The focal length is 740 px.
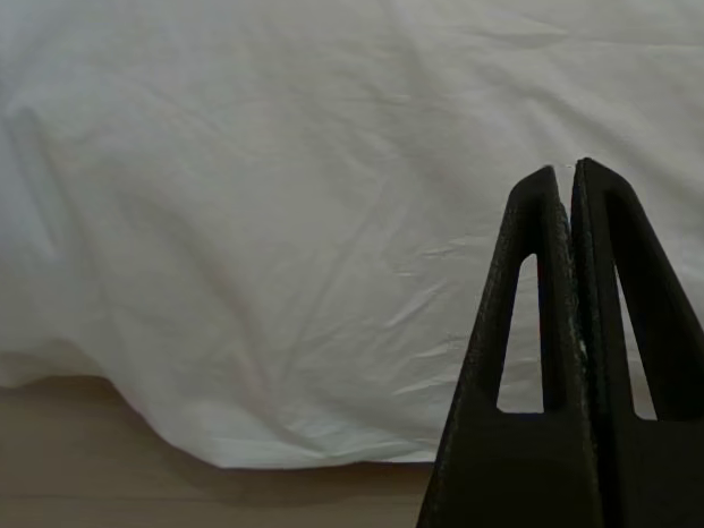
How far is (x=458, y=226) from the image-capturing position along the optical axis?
533 millimetres

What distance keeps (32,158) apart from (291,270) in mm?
205

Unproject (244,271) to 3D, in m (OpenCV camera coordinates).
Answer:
(-0.075, 0.004, 0.569)

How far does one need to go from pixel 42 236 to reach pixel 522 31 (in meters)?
0.40

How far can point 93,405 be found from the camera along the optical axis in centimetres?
99.0

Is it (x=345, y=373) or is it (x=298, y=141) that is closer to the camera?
(x=298, y=141)

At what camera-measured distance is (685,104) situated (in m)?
0.47

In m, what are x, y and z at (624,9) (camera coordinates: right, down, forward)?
(0.181, -0.172, 0.467)

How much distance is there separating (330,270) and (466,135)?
142 mm

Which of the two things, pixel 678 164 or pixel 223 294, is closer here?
pixel 678 164

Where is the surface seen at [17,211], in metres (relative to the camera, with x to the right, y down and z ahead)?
(-0.247, -0.042, 0.620)

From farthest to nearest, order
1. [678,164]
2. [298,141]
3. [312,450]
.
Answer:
[312,450] > [298,141] > [678,164]

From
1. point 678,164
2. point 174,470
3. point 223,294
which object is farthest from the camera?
point 174,470

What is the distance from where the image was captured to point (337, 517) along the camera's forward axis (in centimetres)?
82.8

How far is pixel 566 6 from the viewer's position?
0.47 meters

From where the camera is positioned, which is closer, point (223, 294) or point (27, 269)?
point (223, 294)

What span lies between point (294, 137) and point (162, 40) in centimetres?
11.3

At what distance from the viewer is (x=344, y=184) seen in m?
0.54

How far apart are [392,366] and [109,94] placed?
28.4cm

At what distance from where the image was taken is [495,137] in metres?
0.50

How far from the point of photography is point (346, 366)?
1.944 feet

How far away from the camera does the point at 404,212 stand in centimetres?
53.8

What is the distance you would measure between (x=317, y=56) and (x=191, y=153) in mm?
114
